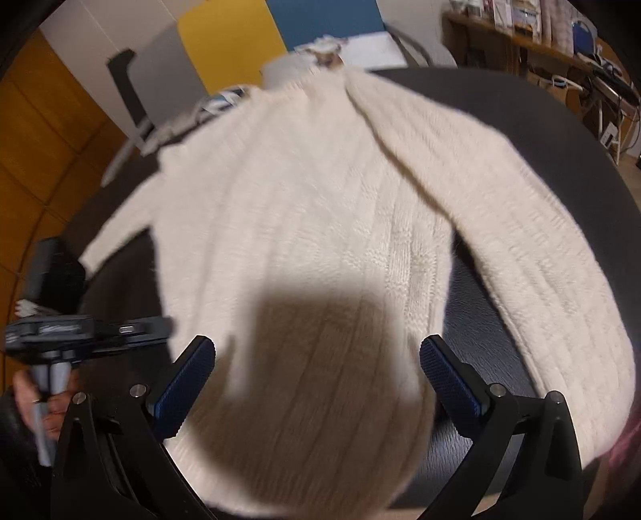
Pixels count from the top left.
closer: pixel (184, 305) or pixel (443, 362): pixel (443, 362)
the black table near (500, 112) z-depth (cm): 23.0
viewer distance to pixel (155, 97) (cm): 74.4
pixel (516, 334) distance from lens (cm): 13.1
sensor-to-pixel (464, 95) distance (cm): 26.4
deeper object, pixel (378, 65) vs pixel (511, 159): pixel (378, 65)
